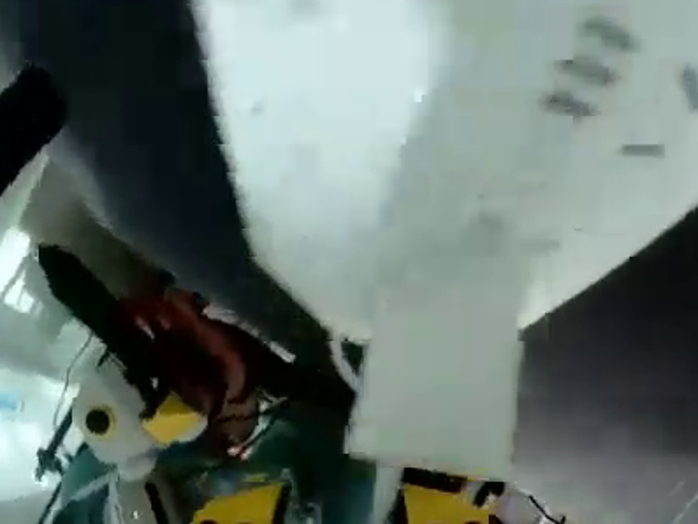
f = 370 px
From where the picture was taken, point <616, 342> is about 3.8 inches away.
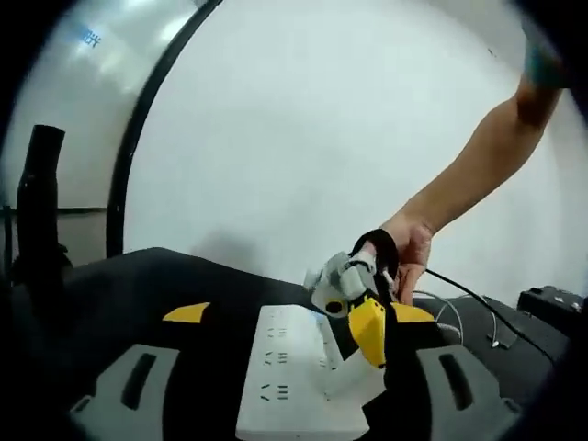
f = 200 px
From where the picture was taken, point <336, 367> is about 6.0 inches away.
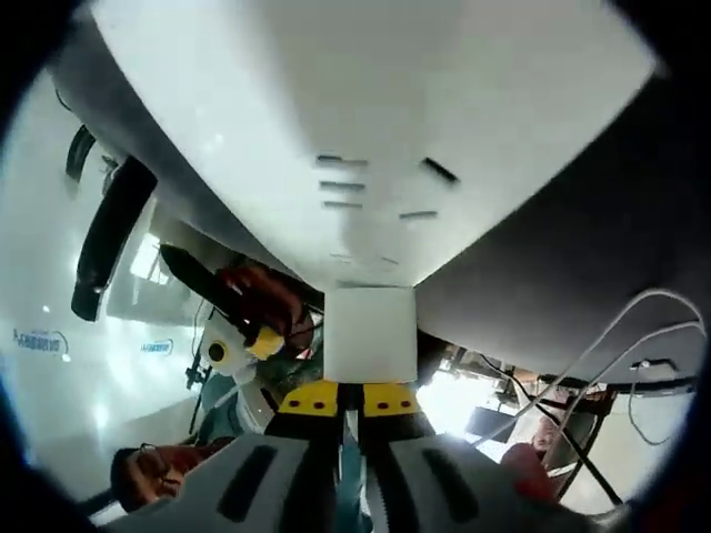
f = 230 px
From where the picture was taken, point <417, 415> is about 2.8 inches away.
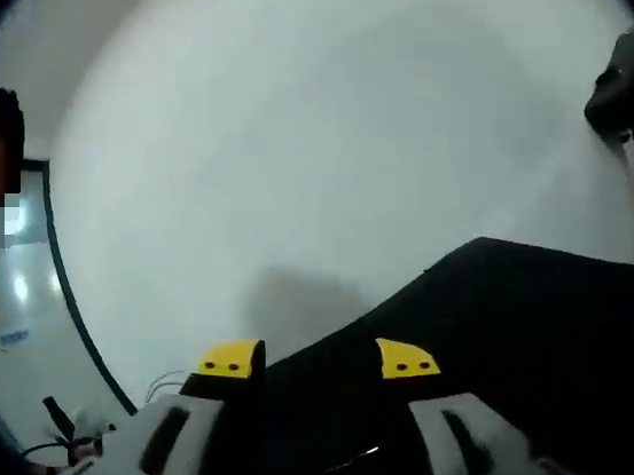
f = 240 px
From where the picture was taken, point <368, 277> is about 16.5 inches away.
